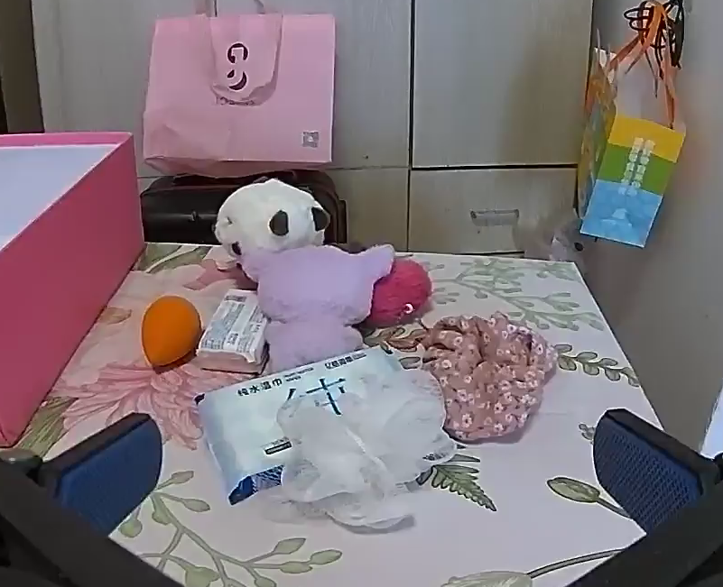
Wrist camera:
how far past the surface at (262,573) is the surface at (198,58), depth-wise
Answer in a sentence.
In this image, the surface at (198,58) is behind the surface at (262,573) by roughly 0.751m.

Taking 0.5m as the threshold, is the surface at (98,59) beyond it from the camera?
yes

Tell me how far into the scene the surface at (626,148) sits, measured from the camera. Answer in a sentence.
The surface at (626,148) lies at roughly 0.824m from the camera.

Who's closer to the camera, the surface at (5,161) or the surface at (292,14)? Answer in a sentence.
Of the surface at (5,161) and the surface at (292,14), nearest the camera position is the surface at (5,161).

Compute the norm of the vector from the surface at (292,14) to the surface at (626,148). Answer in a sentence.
The actual distance between the surface at (292,14) and the surface at (626,148) is close to 0.576m.

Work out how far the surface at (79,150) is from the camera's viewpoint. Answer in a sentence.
The range from the camera to the surface at (79,150) is 0.546m.

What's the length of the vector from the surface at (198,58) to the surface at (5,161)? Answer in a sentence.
The distance of the surface at (198,58) from the surface at (5,161) is about 0.559m.

